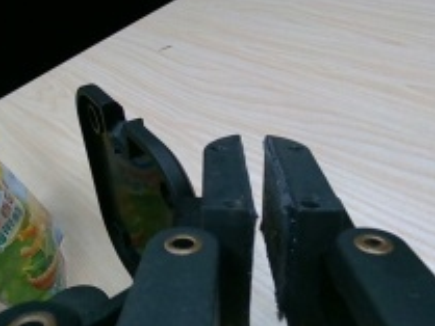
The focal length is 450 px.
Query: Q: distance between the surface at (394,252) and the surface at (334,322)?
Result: 1.7 cm
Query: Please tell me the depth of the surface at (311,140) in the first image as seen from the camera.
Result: 33.9 cm
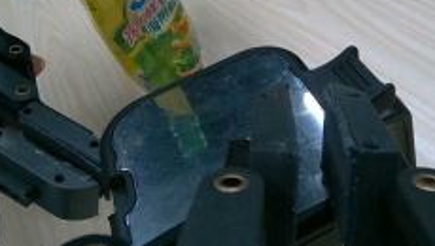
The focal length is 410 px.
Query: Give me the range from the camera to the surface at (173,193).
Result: 10.0 cm
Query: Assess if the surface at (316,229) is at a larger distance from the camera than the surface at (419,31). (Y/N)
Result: N
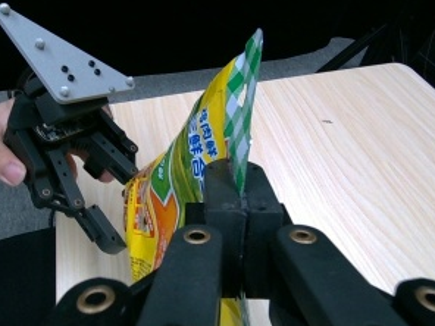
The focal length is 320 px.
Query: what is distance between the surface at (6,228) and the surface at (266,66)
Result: 118.2 cm
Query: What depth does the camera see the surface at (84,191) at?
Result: 37.3 cm
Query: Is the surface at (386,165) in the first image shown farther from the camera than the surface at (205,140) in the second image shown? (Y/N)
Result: Y
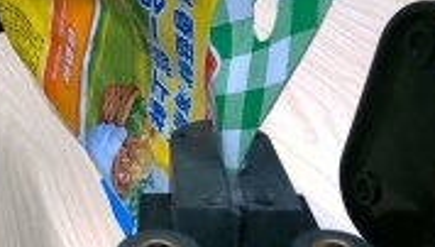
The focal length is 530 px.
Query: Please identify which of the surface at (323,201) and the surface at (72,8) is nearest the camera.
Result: the surface at (72,8)
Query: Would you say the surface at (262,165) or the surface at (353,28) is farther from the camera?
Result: the surface at (353,28)
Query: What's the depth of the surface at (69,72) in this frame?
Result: 16.6 cm
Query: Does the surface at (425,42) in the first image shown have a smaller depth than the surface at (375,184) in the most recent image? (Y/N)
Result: N
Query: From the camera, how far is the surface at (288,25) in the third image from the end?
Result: 29.0 cm
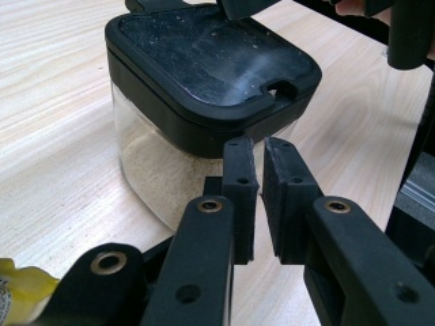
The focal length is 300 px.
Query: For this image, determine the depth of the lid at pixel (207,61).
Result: 12.0 cm
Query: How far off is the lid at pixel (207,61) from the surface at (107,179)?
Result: 9.5 cm
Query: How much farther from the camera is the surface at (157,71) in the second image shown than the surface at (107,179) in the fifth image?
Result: 5.2 cm
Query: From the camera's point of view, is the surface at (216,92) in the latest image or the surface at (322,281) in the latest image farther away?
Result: the surface at (216,92) in the latest image
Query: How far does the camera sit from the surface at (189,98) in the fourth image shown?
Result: 10.6 cm
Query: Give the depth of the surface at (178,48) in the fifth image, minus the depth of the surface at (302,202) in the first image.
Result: 4.3 cm
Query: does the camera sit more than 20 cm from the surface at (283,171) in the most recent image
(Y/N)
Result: N
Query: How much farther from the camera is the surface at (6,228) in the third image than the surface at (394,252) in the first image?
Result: 90.7 cm
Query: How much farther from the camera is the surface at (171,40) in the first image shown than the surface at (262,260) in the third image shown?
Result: 44.9 cm
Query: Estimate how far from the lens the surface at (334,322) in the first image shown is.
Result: 7.6 cm
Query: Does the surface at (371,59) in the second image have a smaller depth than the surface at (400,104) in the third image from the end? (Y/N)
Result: Y
